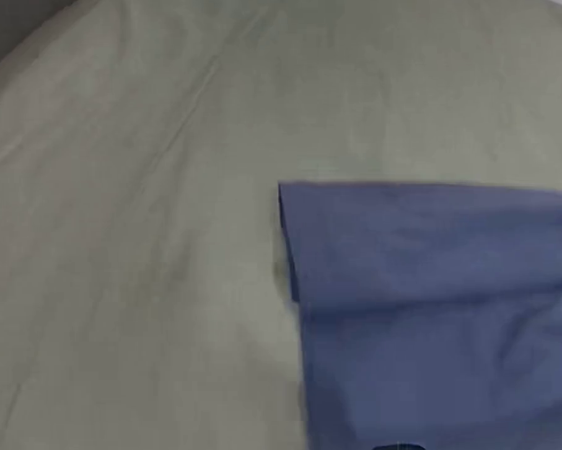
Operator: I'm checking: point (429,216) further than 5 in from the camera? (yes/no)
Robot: yes
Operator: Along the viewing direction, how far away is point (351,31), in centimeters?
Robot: It's 36.1 cm away.
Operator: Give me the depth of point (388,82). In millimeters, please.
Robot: It's roughly 289 mm from the lens.
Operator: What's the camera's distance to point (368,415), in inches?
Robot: Maybe 5.4 in.
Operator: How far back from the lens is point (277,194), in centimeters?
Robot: The depth is 21.3 cm.
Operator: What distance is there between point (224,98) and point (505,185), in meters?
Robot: 0.223 m
